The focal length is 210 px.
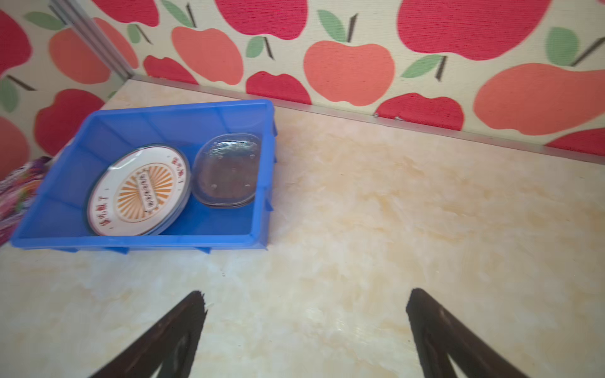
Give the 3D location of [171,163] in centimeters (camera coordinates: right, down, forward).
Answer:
(-26.4, -3.1, 41.5)

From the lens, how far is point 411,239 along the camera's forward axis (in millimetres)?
343

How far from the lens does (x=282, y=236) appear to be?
0.368m

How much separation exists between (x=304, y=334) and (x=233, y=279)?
0.439ft

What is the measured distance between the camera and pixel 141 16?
1.592 feet

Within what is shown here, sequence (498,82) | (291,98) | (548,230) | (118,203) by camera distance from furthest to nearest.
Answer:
(291,98) > (118,203) > (498,82) > (548,230)

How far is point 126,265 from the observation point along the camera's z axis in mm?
368

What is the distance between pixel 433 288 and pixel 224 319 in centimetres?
31.2

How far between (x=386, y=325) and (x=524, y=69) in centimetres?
43.3

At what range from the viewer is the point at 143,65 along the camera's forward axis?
0.619 meters

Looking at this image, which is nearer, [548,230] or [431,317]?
[431,317]

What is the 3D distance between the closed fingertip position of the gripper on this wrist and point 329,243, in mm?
268

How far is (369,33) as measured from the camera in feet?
1.224

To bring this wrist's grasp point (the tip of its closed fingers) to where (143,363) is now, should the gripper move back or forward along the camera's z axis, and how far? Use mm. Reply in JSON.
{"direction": "back", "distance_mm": 34}

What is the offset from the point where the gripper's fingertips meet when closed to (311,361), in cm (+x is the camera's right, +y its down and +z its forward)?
(0.9, 17.9, 19.2)

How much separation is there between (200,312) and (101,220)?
41.8cm

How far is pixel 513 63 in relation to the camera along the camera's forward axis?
340 millimetres

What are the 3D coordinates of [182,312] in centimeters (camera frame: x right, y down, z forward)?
(-4.6, 4.6, 7.9)

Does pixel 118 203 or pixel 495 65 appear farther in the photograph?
pixel 118 203

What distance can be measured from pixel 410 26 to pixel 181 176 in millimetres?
466

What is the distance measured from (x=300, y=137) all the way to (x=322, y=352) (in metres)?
0.357

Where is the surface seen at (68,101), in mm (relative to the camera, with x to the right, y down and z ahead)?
(-624, -194, 556)

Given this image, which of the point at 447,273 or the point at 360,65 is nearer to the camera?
the point at 447,273

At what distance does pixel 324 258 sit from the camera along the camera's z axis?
1.131ft

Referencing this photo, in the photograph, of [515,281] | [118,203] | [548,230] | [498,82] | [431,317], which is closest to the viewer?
[431,317]

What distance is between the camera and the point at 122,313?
0.334m

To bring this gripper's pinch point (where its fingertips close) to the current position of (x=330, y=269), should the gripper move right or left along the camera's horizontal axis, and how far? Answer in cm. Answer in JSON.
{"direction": "right", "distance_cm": 4.0}
